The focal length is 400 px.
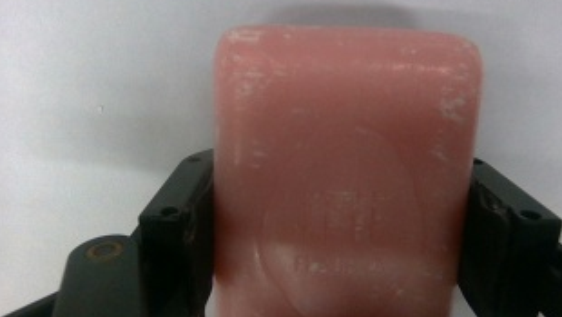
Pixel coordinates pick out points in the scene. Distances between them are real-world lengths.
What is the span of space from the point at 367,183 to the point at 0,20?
97mm

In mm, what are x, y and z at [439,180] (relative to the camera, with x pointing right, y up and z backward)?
(28, -4, -69)

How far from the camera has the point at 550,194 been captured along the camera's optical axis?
108 millimetres

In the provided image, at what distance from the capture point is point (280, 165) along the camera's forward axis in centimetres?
6.8

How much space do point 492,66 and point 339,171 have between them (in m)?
0.061

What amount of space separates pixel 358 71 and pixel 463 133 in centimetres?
2.1

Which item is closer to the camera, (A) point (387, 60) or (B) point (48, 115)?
(A) point (387, 60)

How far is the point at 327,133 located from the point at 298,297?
31 millimetres

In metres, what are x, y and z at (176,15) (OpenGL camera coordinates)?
(-0.026, 0.035, -0.098)

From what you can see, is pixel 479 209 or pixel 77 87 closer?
pixel 479 209

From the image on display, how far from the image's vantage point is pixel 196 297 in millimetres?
70

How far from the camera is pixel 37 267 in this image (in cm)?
11.3

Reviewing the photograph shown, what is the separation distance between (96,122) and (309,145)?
65 millimetres

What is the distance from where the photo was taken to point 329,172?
0.068 m

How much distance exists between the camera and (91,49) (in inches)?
3.94

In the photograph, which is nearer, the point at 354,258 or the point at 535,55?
the point at 354,258

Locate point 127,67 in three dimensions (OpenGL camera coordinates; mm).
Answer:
(-39, 23, -101)

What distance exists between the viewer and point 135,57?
0.100m

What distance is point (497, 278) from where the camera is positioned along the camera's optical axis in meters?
0.066

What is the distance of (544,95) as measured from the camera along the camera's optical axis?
0.335 ft

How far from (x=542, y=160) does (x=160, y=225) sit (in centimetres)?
10.1
